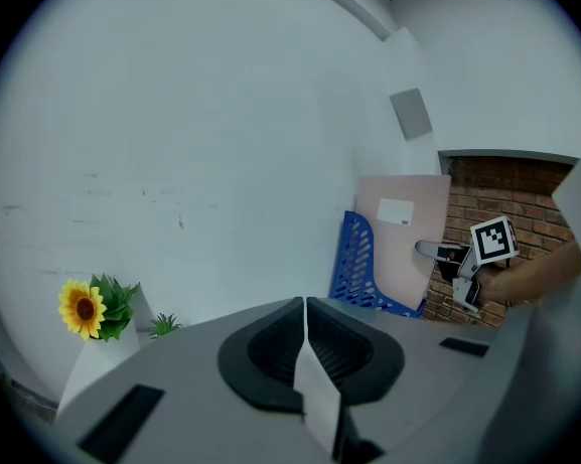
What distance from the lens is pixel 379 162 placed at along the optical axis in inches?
18.95

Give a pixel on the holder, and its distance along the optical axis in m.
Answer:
[356, 266], 0.378 m

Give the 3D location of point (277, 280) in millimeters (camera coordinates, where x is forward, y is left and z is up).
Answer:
(381, 34, -124)

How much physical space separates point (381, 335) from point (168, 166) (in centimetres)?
36.1

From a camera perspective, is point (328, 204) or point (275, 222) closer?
point (275, 222)

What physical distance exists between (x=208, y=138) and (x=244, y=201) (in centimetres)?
14.7

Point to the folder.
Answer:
(403,233)

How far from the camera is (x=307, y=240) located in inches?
15.72

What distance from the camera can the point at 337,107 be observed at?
0.358 meters

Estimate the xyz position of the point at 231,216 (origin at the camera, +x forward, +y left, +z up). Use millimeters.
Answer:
(303, 123, 30)

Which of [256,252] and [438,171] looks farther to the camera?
[438,171]

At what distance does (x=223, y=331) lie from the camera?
0.065 m

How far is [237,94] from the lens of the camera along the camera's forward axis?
0.245 metres

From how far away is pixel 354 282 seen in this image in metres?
0.384

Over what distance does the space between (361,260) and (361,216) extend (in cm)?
11.2

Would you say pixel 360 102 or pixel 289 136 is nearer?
pixel 289 136

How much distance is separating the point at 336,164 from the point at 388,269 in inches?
12.28

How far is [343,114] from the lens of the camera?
0.372 metres

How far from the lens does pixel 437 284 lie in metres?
0.583
